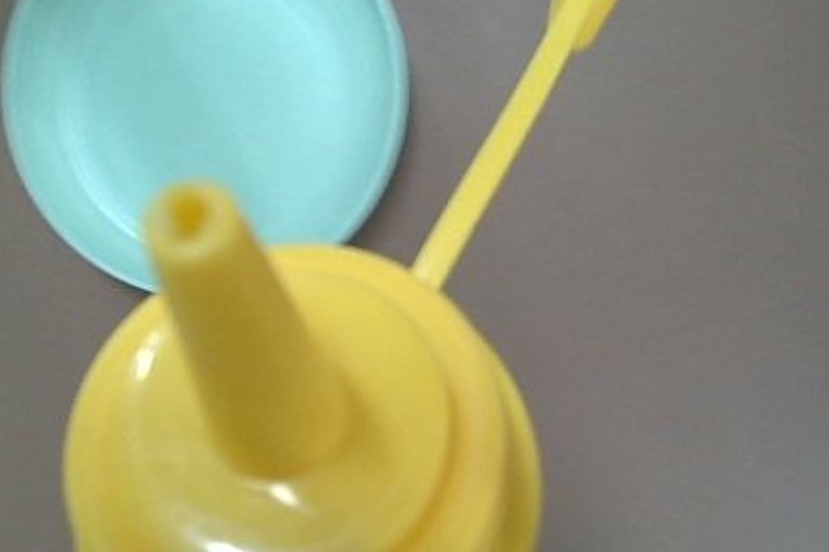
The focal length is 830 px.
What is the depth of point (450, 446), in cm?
8.3
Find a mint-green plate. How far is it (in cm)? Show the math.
Position in the image: (206, 33)
Endpoints: (4, 121), (397, 24)
Apparent size = sqrt((397 - 4)^2 + (121 - 24)^2) = 405 px
Actual size: about 20.3 cm
Distance from the camera = focal length * actual size / apparent size = 830 * 20.3 / 405 = 41.6 cm
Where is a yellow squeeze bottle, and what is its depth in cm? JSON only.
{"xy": [307, 478], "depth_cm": 7.9}
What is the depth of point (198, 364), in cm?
6.9
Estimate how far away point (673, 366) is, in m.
0.410
